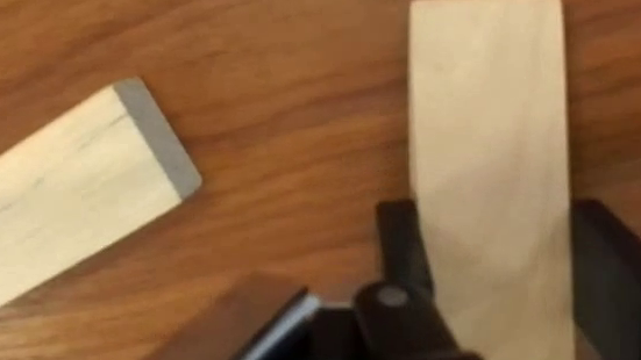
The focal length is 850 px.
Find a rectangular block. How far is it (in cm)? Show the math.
Position in the image: (99, 172)
Opposite edges: (23, 140), (94, 254)
Size in pixels = √((94 - 23)² + (254 - 140)²) = 134 px
True size ≈ 3.0 cm
Distance from the camera = focal length × true size / size in pixels = 850 × 3.0 / 134 = 19.0 cm
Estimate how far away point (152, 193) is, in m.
0.185
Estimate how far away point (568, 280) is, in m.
0.166
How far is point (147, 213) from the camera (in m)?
0.187
